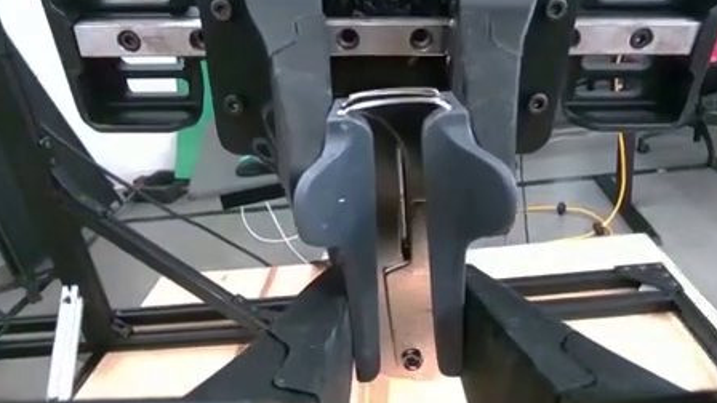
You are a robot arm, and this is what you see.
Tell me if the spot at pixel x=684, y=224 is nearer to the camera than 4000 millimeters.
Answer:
Yes.
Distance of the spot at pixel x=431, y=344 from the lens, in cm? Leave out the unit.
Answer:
9.6
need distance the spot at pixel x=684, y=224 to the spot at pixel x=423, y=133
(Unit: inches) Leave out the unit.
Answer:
110.6
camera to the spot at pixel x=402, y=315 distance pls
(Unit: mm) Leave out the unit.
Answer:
94
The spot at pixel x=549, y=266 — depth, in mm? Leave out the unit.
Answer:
734
